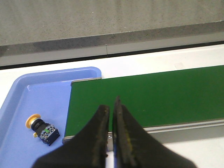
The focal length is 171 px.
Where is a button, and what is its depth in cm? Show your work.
Location: (41, 129)
Opposite edges: (27, 119), (55, 140)
Span in pixels = sqrt((55 - 27)**2 + (140 - 119)**2) = 35 px
True span ~ 8.2 cm
Depth = focal length * true span / span in pixels = 171 * 8.2 / 35 = 40.1 cm
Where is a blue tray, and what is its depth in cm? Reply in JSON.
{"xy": [21, 94], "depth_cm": 50.9}
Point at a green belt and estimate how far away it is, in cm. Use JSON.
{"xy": [157, 98], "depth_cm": 37.9}
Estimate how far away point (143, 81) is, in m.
0.42
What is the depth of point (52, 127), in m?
0.39
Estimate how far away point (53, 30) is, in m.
0.60
